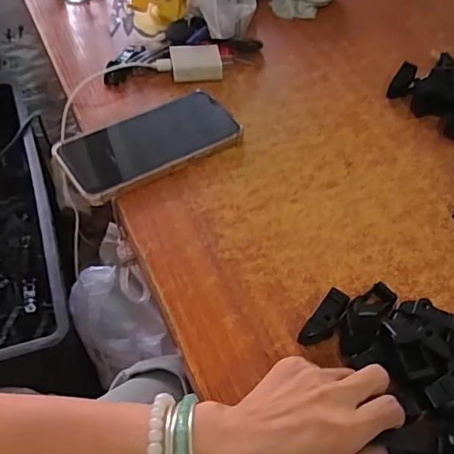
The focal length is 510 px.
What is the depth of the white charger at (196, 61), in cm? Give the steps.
Edges: (170, 63), (222, 63)
Physical size ≈ 5.7 cm
Size in the image = 222 − 170 = 52 px
Depth = focal length × physical size ÷ size in the image = 510 × 5.7 ÷ 52 = 55.9 cm
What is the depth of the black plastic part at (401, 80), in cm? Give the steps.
Edges: (413, 64), (391, 99)
Physical size ≈ 4.7 cm
Size in the image = √((413 − 391)² + (99 − 64)²) = 41 px
Depth = focal length × physical size ÷ size in the image = 510 × 4.7 ÷ 41 = 58.5 cm
